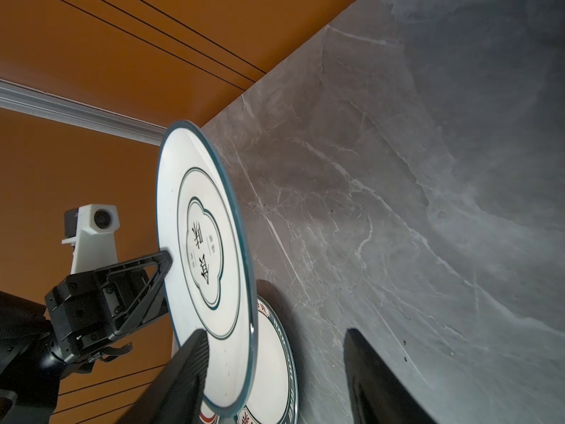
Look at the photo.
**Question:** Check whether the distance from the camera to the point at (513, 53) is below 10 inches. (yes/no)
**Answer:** Yes.

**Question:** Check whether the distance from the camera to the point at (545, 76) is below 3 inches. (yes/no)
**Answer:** No.

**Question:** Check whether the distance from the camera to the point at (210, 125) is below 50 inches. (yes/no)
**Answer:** Yes.

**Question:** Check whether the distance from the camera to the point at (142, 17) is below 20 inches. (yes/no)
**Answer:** Yes.

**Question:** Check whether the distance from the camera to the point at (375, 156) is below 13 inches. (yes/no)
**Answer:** Yes.

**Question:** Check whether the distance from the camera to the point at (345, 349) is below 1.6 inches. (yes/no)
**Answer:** No.

